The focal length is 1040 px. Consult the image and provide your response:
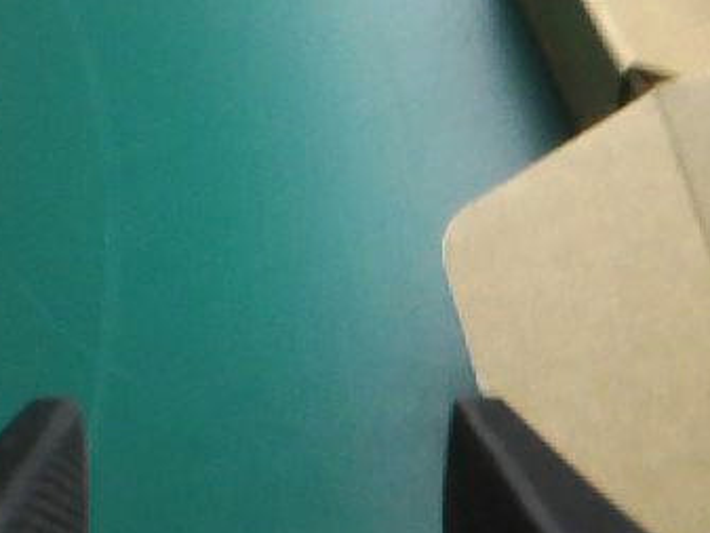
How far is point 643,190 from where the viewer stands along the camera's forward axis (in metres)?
0.336

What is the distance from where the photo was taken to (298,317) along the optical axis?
468 millimetres

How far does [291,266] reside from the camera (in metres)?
0.480

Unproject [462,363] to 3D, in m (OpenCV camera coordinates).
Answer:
(0.045, 0.041, 0.451)

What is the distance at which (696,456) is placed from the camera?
32.5 cm

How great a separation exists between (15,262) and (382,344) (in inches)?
7.27

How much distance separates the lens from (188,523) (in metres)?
0.432

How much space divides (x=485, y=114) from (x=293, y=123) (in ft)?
0.308

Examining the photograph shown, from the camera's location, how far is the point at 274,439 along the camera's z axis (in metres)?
0.444

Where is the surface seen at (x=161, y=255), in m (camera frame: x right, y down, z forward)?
(-0.092, -0.005, 0.490)

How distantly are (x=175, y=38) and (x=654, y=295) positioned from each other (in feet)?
1.041

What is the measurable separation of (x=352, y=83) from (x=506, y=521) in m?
0.444

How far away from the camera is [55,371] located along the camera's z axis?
0.469 m

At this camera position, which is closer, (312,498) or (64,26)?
(312,498)

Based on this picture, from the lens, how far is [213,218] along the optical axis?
497mm

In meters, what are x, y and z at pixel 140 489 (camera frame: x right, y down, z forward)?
(-0.091, 0.094, 0.440)

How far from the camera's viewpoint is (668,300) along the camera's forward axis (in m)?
0.330

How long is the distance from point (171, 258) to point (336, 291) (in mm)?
81

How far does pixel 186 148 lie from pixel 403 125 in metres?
0.109
